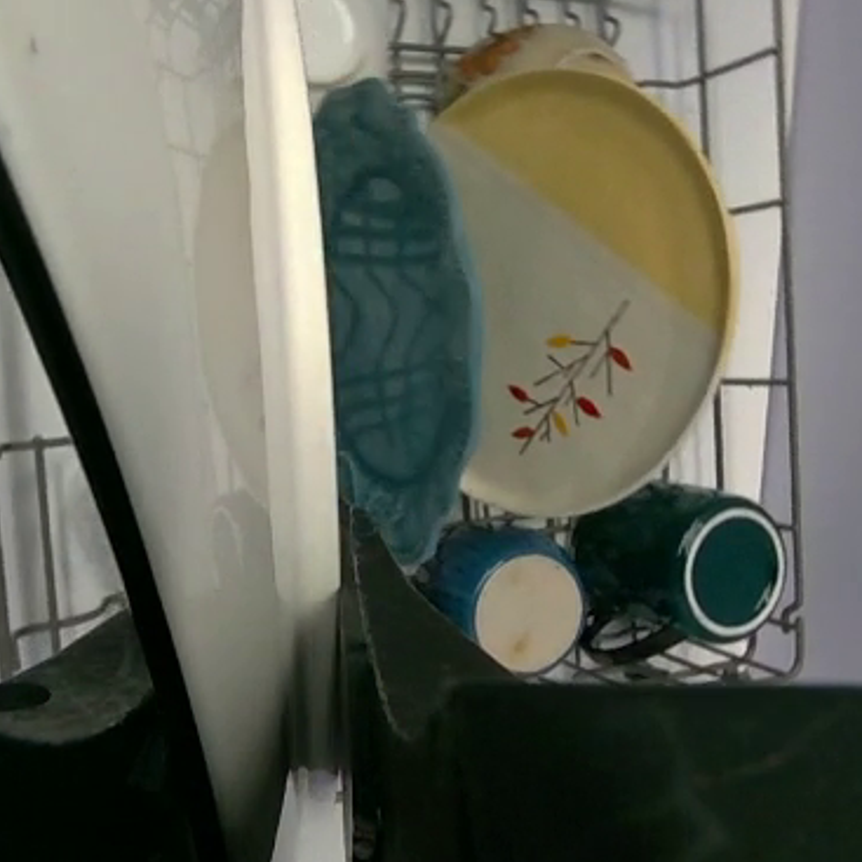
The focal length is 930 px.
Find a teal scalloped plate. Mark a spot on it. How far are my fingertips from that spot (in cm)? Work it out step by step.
Where the fingertips would meet: at (297, 523), depth ≈ 14.9 cm
Teal scalloped plate: at (395, 344), depth ≈ 39.4 cm
Ahead = object depth − fingertip depth = 39.4 − 14.9 = 24.5 cm
Right of the fingertips ≈ 3.3 cm
Down from the fingertips ≈ -4.6 cm
Total distance = √(ahead² + right² + down²) = √(24.5² + 3.3² + (-4.6)²) = 25.1 cm
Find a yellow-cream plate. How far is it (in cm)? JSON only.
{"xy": [595, 285], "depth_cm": 41.1}
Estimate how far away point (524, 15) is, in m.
0.55
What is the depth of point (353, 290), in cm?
42.8
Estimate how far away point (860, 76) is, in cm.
58.1
